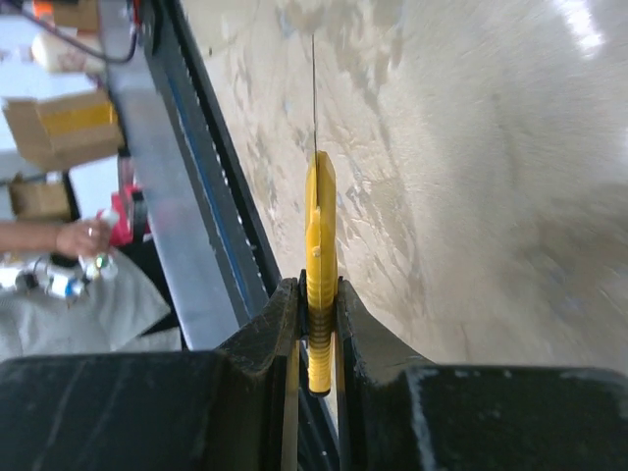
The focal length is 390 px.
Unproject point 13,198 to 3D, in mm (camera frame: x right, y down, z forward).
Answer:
(-1629, -226, 2013)

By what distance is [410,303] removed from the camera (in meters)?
0.198

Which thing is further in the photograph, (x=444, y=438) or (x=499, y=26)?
(x=499, y=26)

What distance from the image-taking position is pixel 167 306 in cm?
94.8

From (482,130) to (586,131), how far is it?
0.035 metres

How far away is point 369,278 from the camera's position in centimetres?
22.4

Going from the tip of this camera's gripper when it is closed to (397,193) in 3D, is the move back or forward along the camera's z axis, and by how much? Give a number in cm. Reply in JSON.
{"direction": "forward", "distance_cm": 3.7}

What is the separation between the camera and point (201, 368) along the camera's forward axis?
0.120 ft

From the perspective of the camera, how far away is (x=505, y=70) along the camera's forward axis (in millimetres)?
127

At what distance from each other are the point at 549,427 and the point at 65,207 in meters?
2.524

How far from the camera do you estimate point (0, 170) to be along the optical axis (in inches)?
83.26

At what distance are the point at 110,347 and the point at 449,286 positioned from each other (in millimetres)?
904

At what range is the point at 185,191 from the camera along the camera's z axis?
51.7 centimetres

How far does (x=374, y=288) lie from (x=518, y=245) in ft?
0.314

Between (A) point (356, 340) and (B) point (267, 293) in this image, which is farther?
(B) point (267, 293)

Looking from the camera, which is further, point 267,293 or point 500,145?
point 267,293

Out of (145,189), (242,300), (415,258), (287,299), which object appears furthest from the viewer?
(145,189)

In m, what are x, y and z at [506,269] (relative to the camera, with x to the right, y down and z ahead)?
(0.070, 0.011, 0.145)

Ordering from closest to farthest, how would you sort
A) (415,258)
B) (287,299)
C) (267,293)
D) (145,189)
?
1. (287,299)
2. (415,258)
3. (267,293)
4. (145,189)

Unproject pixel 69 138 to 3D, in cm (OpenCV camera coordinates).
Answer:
(-51.9, -21.1, 78.4)

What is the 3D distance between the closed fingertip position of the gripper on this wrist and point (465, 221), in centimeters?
6.6

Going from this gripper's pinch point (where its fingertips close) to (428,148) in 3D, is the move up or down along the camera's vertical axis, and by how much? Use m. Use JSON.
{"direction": "up", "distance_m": 0.057}

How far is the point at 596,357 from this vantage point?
12.5 cm

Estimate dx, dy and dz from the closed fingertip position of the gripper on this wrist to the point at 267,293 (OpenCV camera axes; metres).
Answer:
(-0.050, 0.032, 0.216)

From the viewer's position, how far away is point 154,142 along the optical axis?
0.609 metres

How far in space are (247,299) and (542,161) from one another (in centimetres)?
33.7

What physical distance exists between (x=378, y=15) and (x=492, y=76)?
6.5 centimetres
